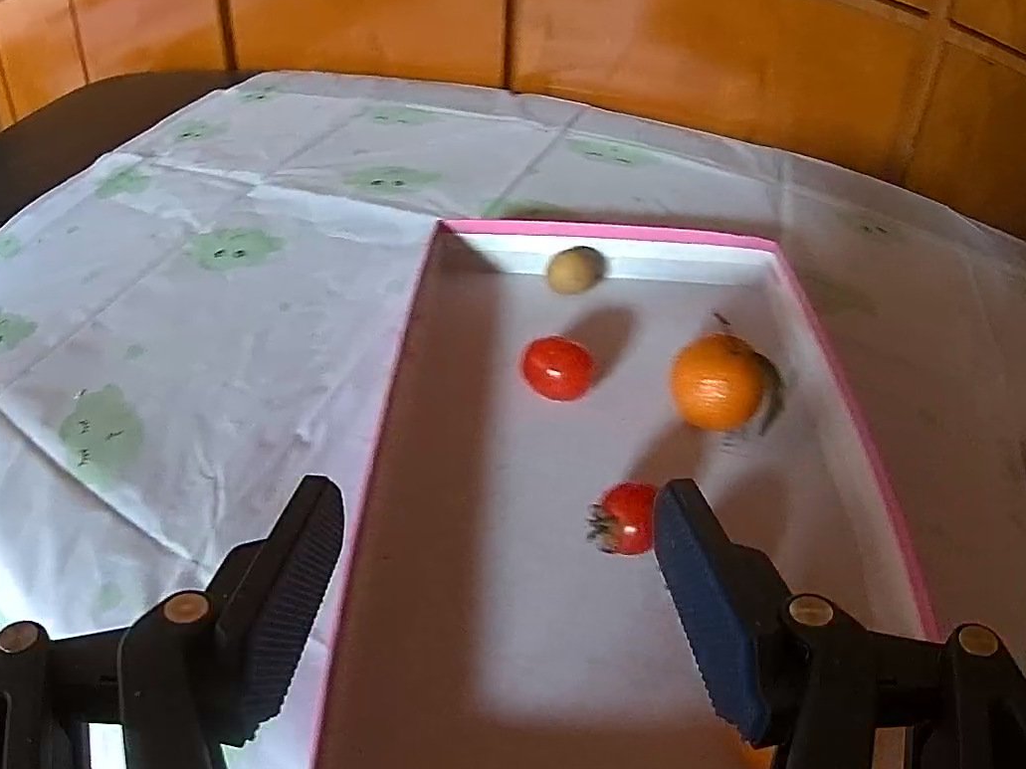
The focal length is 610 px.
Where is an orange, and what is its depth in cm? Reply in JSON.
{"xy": [718, 378], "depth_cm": 23.0}
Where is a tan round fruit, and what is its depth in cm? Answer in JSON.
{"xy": [575, 271], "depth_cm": 30.6}
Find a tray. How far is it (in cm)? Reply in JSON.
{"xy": [525, 751], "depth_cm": 15.0}
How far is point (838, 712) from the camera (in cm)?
5.2
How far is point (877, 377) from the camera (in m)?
0.276
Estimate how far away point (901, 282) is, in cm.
34.5
